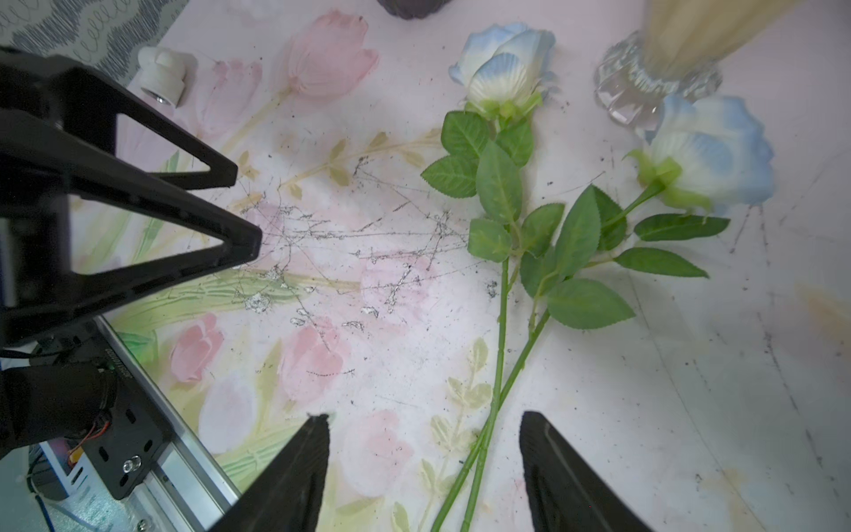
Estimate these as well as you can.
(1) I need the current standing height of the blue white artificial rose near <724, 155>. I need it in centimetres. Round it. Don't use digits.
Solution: Six centimetres.
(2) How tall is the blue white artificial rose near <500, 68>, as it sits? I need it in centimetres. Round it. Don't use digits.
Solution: Six centimetres.
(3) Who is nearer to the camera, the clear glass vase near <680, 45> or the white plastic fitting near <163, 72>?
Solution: The clear glass vase.
